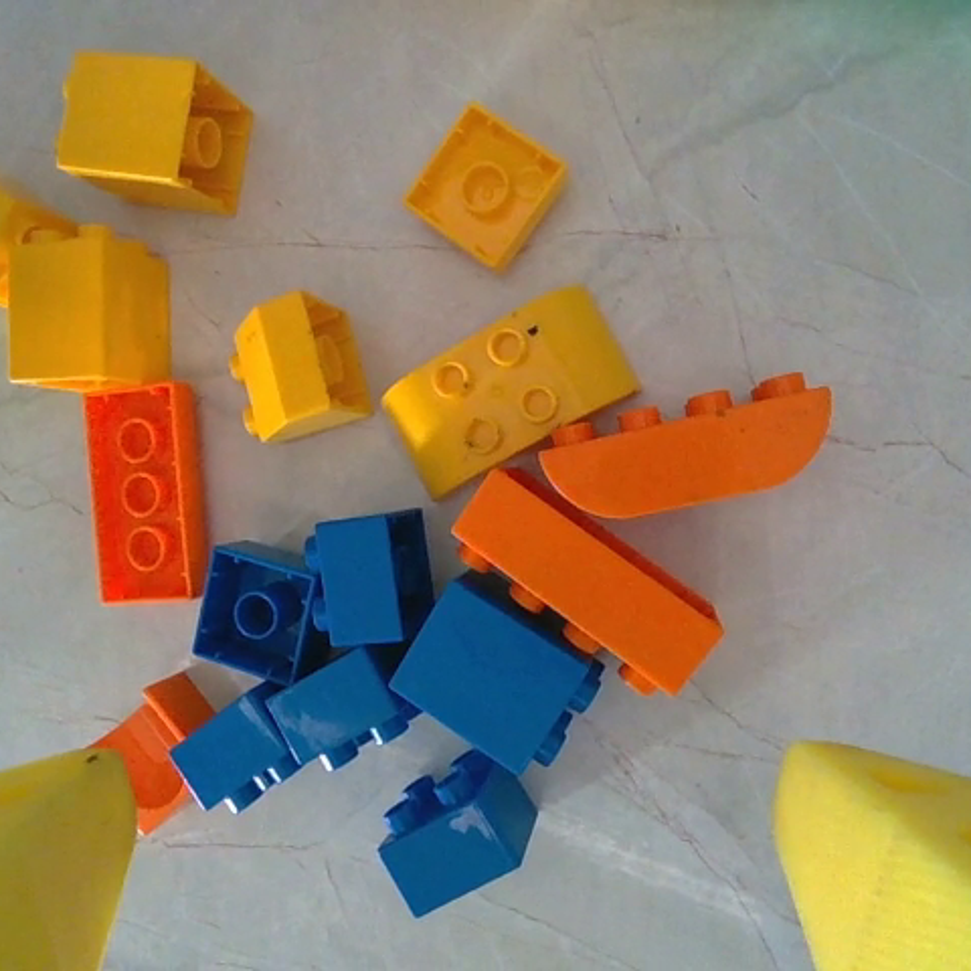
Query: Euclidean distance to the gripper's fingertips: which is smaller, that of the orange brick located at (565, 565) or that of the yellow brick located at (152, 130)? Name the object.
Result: The orange brick
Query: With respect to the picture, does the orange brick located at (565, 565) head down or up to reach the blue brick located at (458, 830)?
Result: Down
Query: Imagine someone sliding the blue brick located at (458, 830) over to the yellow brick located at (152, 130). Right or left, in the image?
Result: Left
